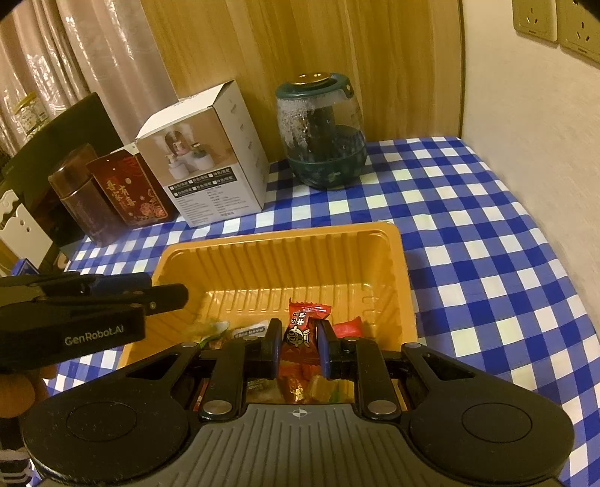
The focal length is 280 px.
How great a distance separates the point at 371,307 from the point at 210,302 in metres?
0.192

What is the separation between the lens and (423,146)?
45.8 centimetres

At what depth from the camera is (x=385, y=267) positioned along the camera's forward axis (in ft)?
0.830

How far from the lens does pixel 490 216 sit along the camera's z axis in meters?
0.319

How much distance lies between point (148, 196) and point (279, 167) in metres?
0.239

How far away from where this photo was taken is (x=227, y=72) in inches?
15.07

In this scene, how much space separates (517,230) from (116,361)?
562mm

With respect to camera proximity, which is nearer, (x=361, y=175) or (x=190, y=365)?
(x=190, y=365)

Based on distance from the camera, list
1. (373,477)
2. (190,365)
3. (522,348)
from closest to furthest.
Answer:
(373,477), (190,365), (522,348)

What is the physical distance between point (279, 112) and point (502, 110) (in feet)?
1.117

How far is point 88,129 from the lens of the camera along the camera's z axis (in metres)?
0.620

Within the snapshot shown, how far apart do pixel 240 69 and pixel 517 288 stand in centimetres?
49.2

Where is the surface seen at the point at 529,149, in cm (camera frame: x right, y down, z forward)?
(31.7, -13.6, 27.7)

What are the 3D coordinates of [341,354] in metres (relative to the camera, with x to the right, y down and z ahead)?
(0.014, 0.038, 0.091)

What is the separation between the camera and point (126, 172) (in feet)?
1.273

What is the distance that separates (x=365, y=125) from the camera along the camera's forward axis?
1.538ft

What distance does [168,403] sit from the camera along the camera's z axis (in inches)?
2.06

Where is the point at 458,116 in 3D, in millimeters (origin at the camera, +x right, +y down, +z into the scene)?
(305, -250, 441)

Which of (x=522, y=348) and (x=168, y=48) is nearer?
(x=522, y=348)

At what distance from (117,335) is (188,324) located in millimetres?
206

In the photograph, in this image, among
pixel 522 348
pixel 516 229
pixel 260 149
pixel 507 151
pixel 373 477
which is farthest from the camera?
pixel 260 149

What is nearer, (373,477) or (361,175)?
(373,477)

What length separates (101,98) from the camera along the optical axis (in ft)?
3.446
